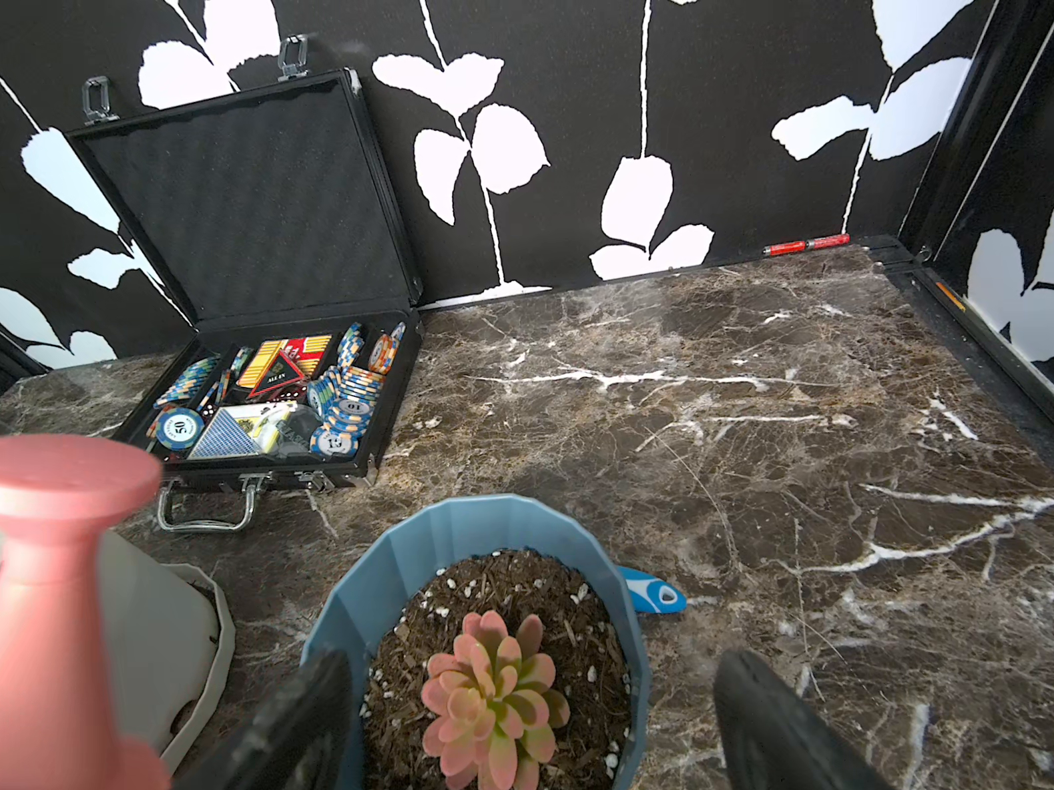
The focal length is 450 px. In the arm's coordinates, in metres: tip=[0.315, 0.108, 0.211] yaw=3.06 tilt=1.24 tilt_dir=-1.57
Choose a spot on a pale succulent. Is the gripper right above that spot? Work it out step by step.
Pale succulent: pixel (494, 702)
Where the gripper would land: (589, 763)
Gap right in the picture ≈ -0.035 m
Gap up in the picture ≈ 0.017 m
Picture right, in the arm's axes = (cos(yaw), sin(yaw)) = (cos(3.06), sin(3.06)) = (-0.997, 0.082)
Picture up, in the arm's axes = (-sin(yaw), cos(yaw)) = (-0.082, -0.997)
Move = gap right × picture right + gap up × picture up = -0.035 × (-0.997, 0.082) + 0.017 × (-0.082, -0.997) = (0.034, -0.020) m
Goal = tip + move = (0.315, 0.108) + (0.034, -0.020) = (0.349, 0.088) m
Distance to move = √(0.034² + (-0.020)²) = 0.039 m
Lined up (within 0.02 m)? 0.039 ≥ 0.02, so no
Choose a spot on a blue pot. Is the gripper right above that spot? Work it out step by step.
Blue pot: pixel (459, 529)
Where the gripper would land: (589, 763)
Gap right in the picture ≈ -0.055 m
Gap up in the picture ≈ 0.087 m
Picture right, in the arm's axes = (cos(yaw), sin(yaw)) = (cos(3.06), sin(3.06)) = (-0.997, 0.082)
Picture up, in the arm's axes = (-sin(yaw), cos(yaw)) = (-0.082, -0.997)
Move = gap right × picture right + gap up × picture up = -0.055 × (-0.997, 0.082) + 0.087 × (-0.082, -0.997) = (0.048, -0.091) m
Goal = tip + move = (0.315, 0.108) + (0.048, -0.091) = (0.363, 0.017) m
Distance to move = √(0.048² + (-0.091)²) = 0.103 m
Lined up (within 0.02 m)? 0.103 ≥ 0.02, so no
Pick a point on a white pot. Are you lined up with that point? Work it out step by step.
White pot: pixel (169, 638)
Where the gripper would land: (589, 763)
Gap right in the picture ≈ -0.263 m
Gap up in the picture ≈ 0.068 m
Picture right, in the arm's axes = (cos(yaw), sin(yaw)) = (cos(3.06), sin(3.06)) = (-0.997, 0.082)
Picture up, in the arm's axes = (-sin(yaw), cos(yaw)) = (-0.082, -0.997)
Move = gap right × picture right + gap up × picture up = -0.263 × (-0.997, 0.082) + 0.068 × (-0.082, -0.997) = (0.257, -0.089) m
Goal = tip + move = (0.315, 0.108) + (0.257, -0.089) = (0.572, 0.019) m
Distance to move = √(0.257² + (-0.089)²) = 0.272 m
Lined up (within 0.02 m)? 0.272 ≥ 0.02, so no
